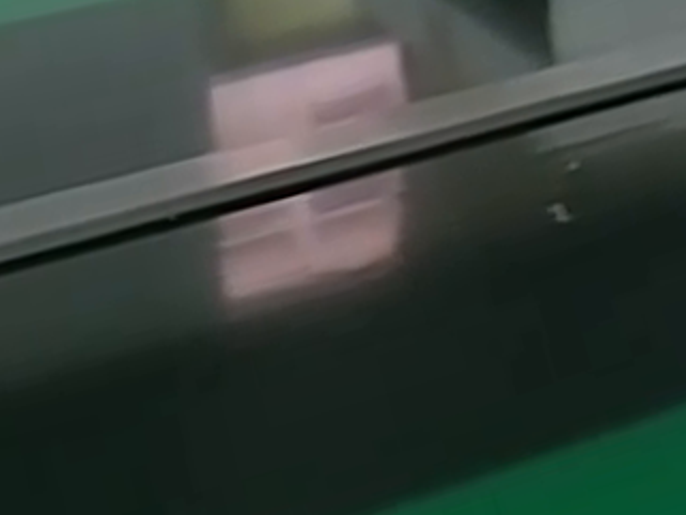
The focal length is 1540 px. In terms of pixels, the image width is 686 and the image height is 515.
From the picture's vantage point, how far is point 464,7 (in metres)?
2.588

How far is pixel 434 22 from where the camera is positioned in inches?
102.76

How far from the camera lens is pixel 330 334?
2549 mm

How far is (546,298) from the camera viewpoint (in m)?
2.793

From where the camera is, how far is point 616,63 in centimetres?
232.4

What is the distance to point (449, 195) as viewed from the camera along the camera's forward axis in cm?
255.5

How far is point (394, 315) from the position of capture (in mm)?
2547

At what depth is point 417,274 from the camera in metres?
2.703
